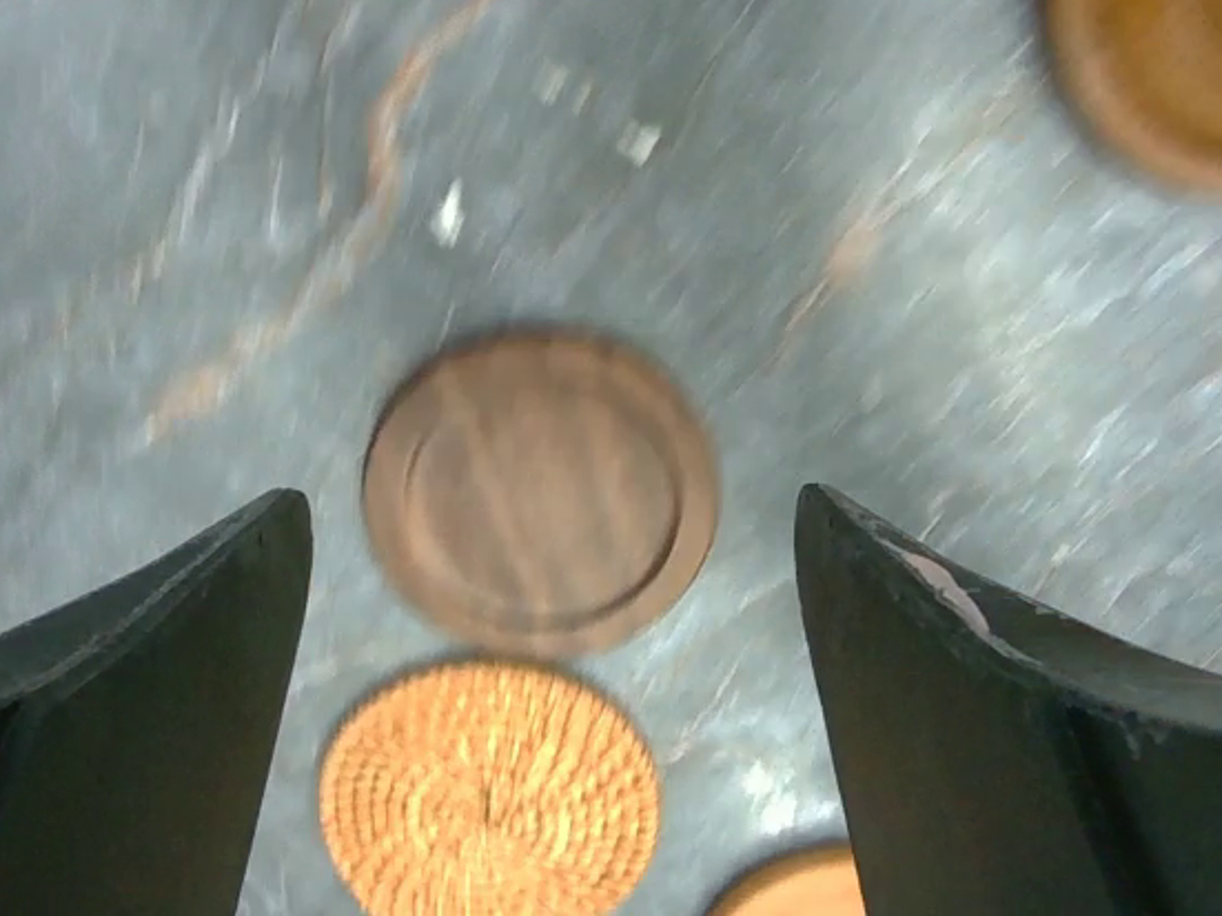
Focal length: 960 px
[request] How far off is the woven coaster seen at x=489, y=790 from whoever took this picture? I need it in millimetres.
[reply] In this image, the depth of the woven coaster seen at x=489, y=790 is roughly 269 millimetres.
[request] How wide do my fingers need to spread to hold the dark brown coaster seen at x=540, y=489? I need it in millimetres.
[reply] A gripper closing on the dark brown coaster seen at x=540, y=489 needs an opening of about 91 millimetres.
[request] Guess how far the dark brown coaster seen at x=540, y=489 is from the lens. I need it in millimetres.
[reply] The range from the camera to the dark brown coaster seen at x=540, y=489 is 244 millimetres.
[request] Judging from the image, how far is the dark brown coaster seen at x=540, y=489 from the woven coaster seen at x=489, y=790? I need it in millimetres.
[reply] The segment joining the dark brown coaster seen at x=540, y=489 and the woven coaster seen at x=489, y=790 has a length of 92 millimetres.
